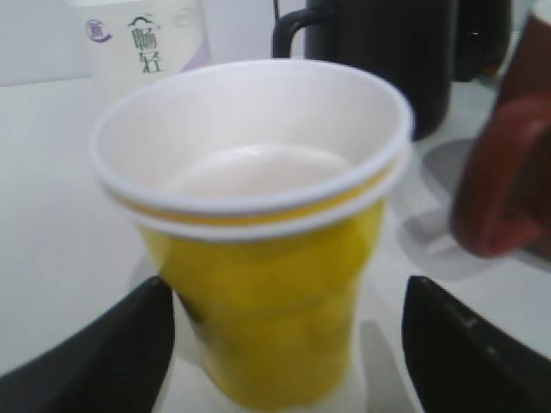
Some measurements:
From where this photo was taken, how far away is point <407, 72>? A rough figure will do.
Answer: 22 centimeters
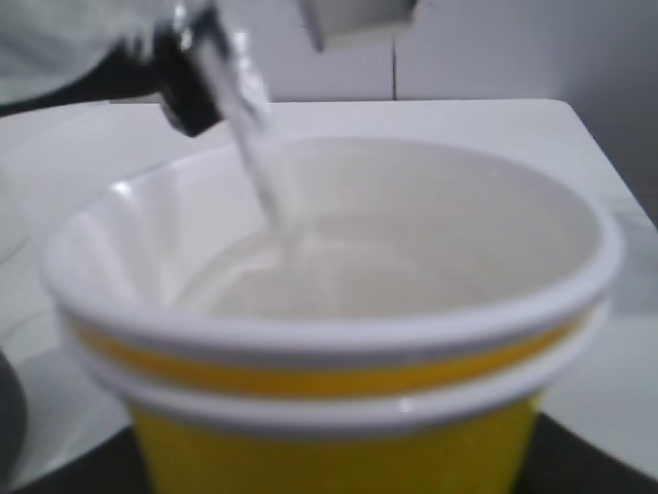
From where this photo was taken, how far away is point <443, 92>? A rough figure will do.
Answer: 58 centimeters
